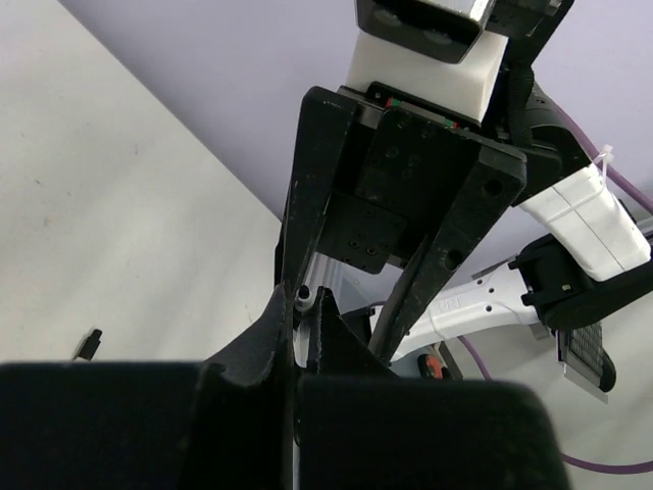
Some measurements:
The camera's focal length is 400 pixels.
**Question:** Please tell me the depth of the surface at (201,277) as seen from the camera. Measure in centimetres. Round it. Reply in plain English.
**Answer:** I'd say 54 cm.

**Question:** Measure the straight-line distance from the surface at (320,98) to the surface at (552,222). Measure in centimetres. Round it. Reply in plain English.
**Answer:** roughly 26 cm

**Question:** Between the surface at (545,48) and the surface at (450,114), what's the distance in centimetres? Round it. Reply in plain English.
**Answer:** About 56 cm apart.

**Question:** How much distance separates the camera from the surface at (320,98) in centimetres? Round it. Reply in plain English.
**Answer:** Its depth is about 15 cm.

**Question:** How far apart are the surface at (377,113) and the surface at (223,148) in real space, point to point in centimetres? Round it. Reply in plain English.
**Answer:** About 62 cm apart.

